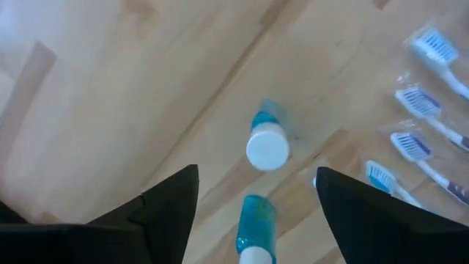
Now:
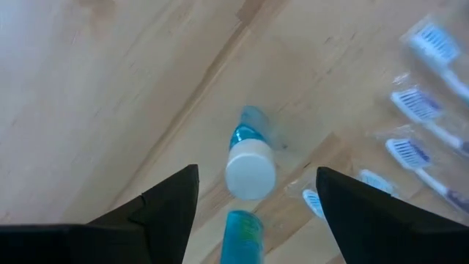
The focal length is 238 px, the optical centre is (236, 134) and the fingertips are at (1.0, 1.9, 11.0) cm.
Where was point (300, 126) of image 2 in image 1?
[312, 120]
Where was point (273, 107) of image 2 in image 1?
[289, 101]
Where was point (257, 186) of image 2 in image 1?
[274, 158]
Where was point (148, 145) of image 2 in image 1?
[176, 134]
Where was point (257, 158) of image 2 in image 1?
[274, 136]
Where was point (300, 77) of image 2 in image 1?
[313, 76]
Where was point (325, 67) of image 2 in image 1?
[336, 68]
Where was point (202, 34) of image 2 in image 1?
[228, 38]
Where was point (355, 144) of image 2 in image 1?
[362, 137]
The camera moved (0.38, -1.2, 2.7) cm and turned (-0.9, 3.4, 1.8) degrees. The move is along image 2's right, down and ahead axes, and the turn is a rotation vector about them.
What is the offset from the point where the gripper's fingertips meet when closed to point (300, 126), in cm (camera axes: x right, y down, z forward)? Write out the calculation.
In image 1: (312, 120)
Lens distortion: small
With the camera's turn undone = (312, 120) rotated by (0.9, -3.4, -1.8) degrees = (296, 114)
Disparity in y = 114 - 126 = -12 px
Pixels from centre = 114 - 134 = -20 px
Depth = (focal length * move down - pixels from centre * move ahead) / disparity = (238 * (-1.2) - (-20) * 2.7) / (-12) = (-285.6 - (-54)) / (-12) = -231.6 / (-12) = 19.3 cm
Right of the camera = (x - centre x) * depth / focal length = (300 - 236) * 19.3 / 238 = 5.2 cm
Down from the camera = (y - centre y) * depth / focal length = (126 - 134) * 19.3 / 238 = -0.6 cm
Offset = (right, down, depth) - fingertips = (5.2, -0.6, 19.3) - (1.0, 1.9, 11.0) = (4.2, -2.5, 8.3) cm
Between the fingers? no
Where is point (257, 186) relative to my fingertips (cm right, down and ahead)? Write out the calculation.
In image 1: (274, 158)
Lens distortion: small
With the camera's turn undone = (274, 158) rotated by (0.9, -3.4, -1.8) degrees = (260, 153)
Disparity in y = 153 - 186 = -33 px
Pixels from centre = 153 - 134 = 19 px
Depth = (focal length * move down - pixels from centre * move ahead) / disparity = (238 * (-1.2) - 19 * 2.7) / (-33) = (-285.6 - 51.3) / (-33) = -336.9 / (-33) = 10.2 cm
Right of the camera = (x - centre x) * depth / focal length = (257 - 236) * 10.2 / 238 = 0.9 cm
Down from the camera = (y - centre y) * depth / focal length = (186 - 134) * 10.2 / 238 = 2.2 cm
Offset = (right, down, depth) - fingertips = (0.9, 2.2, 10.2) - (1.0, 1.9, 11.0) = (-0.1, 0.3, -0.8) cm
Between the fingers? yes
